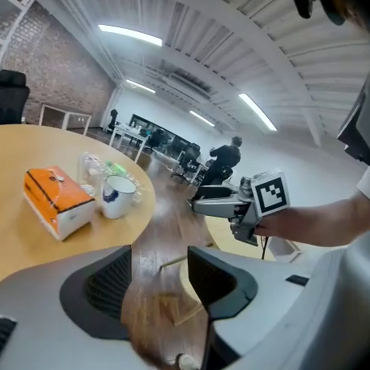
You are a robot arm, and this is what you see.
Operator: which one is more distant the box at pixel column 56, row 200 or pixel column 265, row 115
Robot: pixel column 265, row 115
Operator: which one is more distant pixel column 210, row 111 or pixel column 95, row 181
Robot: pixel column 210, row 111
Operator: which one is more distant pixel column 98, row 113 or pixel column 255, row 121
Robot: pixel column 98, row 113
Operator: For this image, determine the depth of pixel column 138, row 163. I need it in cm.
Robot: 312
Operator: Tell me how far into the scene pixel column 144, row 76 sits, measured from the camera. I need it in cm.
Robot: 341
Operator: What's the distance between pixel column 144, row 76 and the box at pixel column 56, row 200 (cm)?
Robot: 533
